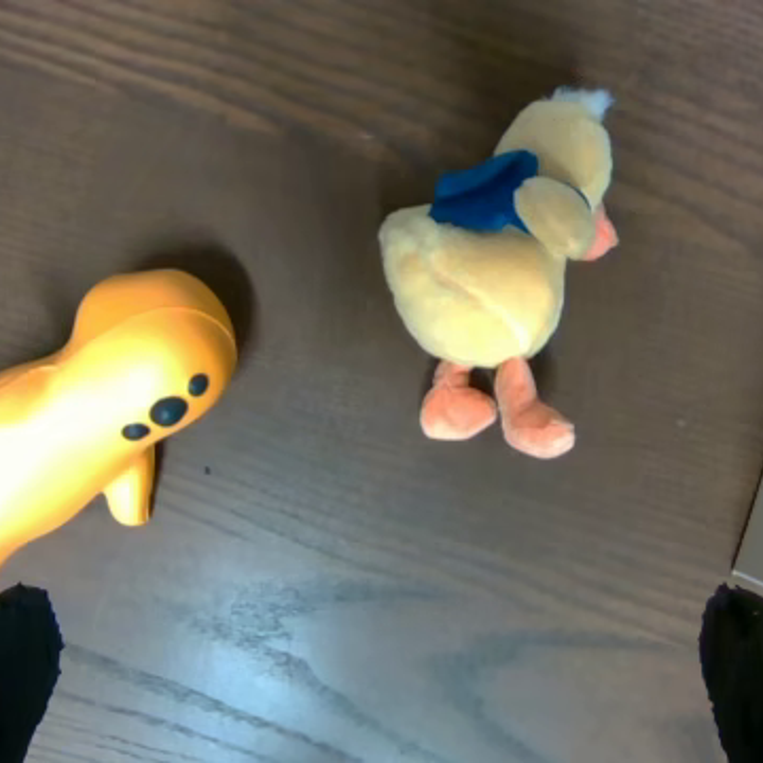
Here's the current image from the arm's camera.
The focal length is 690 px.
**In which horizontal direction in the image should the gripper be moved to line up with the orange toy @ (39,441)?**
Left.

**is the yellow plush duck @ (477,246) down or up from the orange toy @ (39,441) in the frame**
Up.

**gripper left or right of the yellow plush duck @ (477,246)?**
Left.

